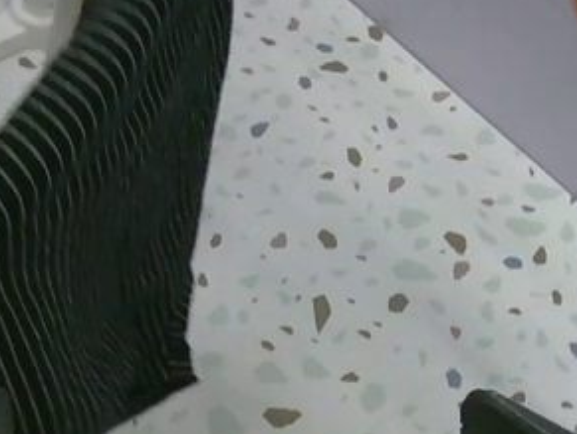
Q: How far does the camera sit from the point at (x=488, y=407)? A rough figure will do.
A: roughly 13 centimeters
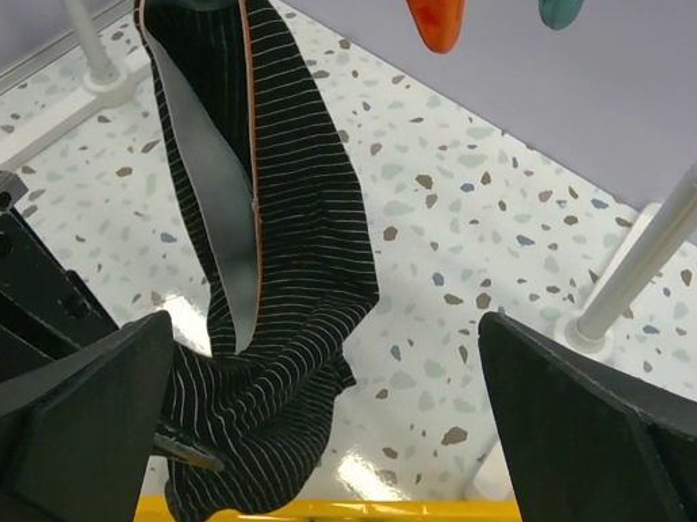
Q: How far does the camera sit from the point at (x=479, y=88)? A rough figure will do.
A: roughly 63 centimeters
